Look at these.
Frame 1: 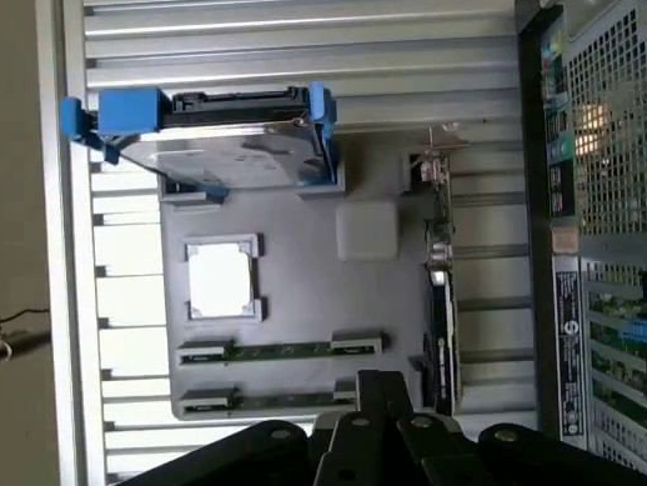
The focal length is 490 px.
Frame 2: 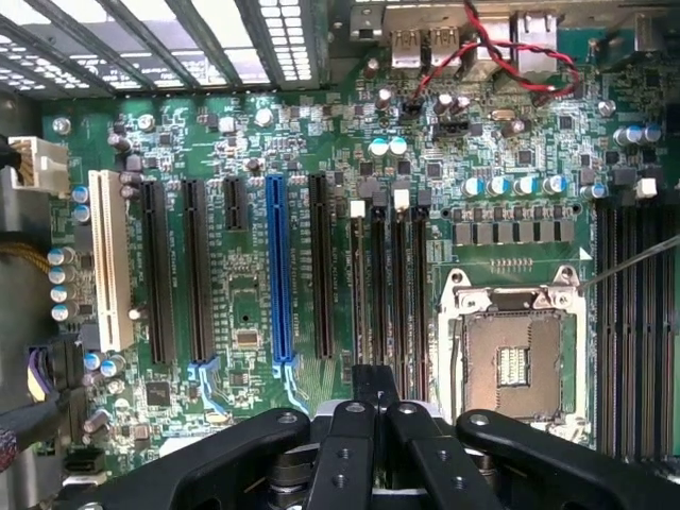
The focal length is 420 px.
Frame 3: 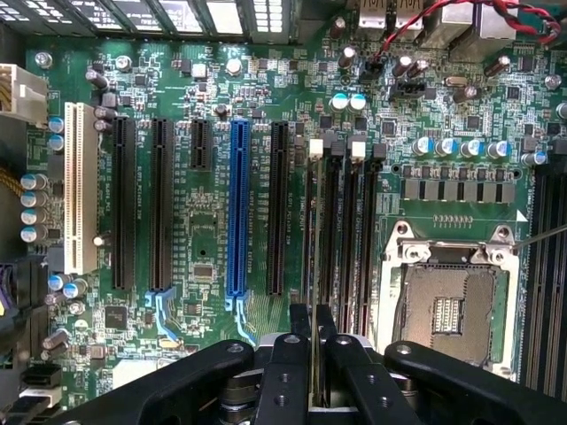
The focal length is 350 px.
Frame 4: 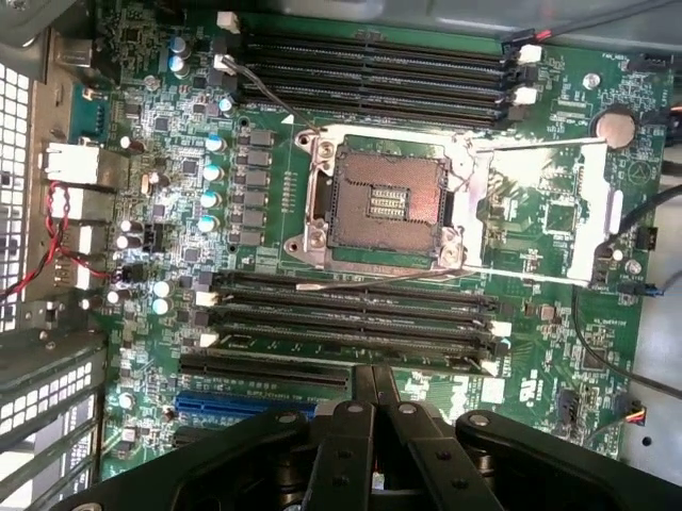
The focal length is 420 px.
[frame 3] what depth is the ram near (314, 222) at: 0.187 m.
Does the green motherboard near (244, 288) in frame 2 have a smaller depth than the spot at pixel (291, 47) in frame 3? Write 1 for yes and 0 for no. 0
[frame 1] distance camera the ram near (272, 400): 0.364 m.
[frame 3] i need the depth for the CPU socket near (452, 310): 0.191 m.
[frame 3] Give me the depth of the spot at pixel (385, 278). 0.190 m.
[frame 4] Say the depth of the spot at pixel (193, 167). 0.220 m.
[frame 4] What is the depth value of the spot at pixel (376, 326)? 0.222 m.
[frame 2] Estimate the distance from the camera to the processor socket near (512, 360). 0.213 m.
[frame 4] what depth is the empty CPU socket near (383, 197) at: 0.220 m.
